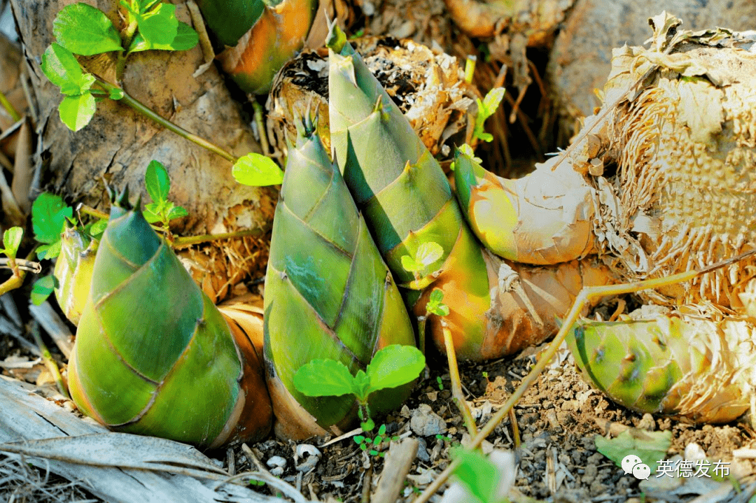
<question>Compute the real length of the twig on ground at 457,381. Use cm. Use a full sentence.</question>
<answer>Judging from the image, the twig on ground at 457,381 is about 6.1cm long.</answer>
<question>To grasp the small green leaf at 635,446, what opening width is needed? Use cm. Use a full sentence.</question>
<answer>From the image, the width of the small green leaf at 635,446 is estimated at 2.3cm.</answer>
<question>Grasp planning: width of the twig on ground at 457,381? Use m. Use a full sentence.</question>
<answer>The width across the twig on ground at 457,381 works out to 0.005m.</answer>
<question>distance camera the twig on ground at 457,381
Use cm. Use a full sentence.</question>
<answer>Relative to the camera, the twig on ground at 457,381 sits at a depth of 45.1cm.</answer>
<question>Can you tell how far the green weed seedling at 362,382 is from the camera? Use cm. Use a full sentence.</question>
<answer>Looking through the camera, the green weed seedling at 362,382 is about 42.1cm away.</answer>
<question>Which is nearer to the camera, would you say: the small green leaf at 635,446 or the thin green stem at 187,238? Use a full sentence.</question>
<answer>Measured from the camera, the closer of the small green leaf at 635,446 and the thin green stem at 187,238 is the small green leaf.</answer>
